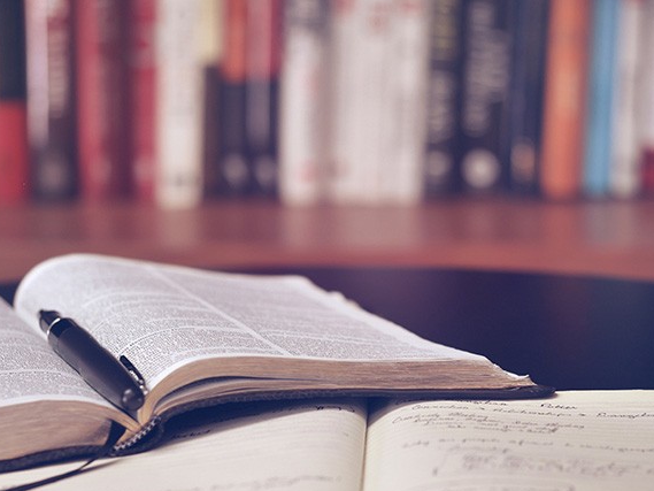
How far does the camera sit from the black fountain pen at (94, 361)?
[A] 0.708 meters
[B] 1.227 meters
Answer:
A
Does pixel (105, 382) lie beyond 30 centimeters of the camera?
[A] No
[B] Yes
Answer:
B
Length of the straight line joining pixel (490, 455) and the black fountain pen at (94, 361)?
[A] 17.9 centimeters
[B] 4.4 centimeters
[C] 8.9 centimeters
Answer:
A
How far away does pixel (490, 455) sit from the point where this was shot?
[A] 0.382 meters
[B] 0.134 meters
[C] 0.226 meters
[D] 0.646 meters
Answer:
D
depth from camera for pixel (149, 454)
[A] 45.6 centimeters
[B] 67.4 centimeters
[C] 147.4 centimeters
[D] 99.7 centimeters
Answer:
B
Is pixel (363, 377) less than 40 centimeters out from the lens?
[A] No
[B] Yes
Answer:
A
